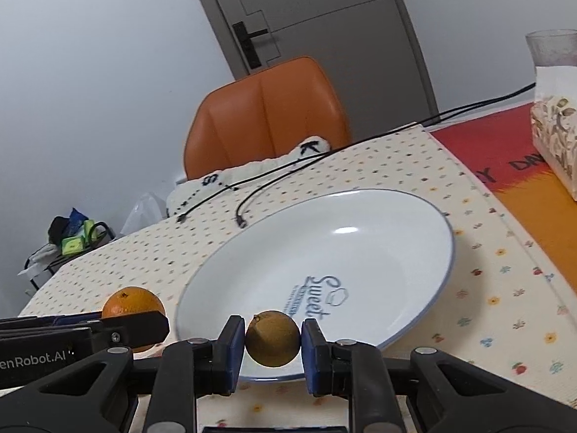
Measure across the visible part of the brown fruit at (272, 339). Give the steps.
True span ≈ 2.1 cm
Edge pixels: (272, 310), (272, 368)
Span in pixels = 368 − 310 = 58 px
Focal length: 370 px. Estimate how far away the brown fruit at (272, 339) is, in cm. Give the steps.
Distance = focal length × true span / span in pixels = 370 × 2.1 / 58 = 13.4 cm
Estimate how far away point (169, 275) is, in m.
0.424
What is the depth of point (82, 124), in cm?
171.9
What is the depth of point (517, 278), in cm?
20.5
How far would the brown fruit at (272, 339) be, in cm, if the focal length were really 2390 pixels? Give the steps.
Distance = focal length × true span / span in pixels = 2390 × 2.1 / 58 = 86.5 cm
